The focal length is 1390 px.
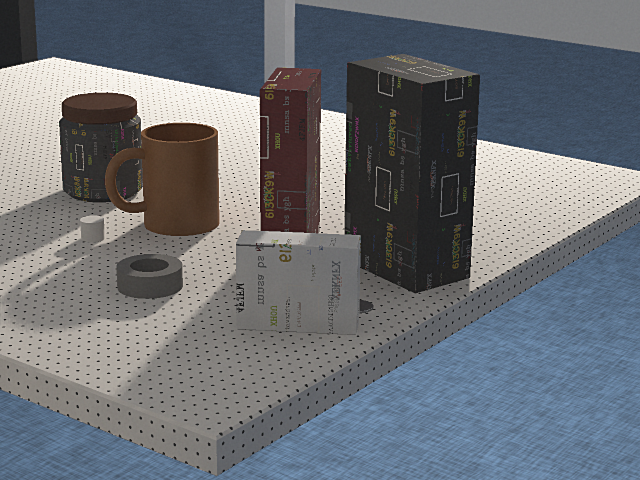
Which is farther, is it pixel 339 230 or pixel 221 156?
pixel 221 156

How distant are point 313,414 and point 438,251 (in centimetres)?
21.8

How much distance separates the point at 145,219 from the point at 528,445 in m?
1.39

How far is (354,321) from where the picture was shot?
1.06 m

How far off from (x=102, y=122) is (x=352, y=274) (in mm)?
396

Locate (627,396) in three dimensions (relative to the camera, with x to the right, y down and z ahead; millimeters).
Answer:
(600, 305, 2708)

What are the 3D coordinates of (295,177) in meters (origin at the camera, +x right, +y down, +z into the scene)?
(-0.021, -0.053, 1.185)

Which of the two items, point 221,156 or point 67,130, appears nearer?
point 67,130

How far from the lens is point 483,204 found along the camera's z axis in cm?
137.1

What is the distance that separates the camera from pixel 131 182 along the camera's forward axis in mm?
1368

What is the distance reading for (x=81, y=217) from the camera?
52.02 inches

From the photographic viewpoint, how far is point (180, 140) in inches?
51.70

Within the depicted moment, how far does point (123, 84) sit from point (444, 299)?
82.9cm

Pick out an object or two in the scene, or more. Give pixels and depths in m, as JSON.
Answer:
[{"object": "cap", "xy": [92, 229], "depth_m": 1.251}, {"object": "box", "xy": [290, 151], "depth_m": 1.178}]

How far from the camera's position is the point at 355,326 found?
1061 mm

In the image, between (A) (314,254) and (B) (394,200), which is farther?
(B) (394,200)

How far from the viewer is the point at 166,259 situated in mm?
1162

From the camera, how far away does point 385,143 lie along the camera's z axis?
1138 millimetres
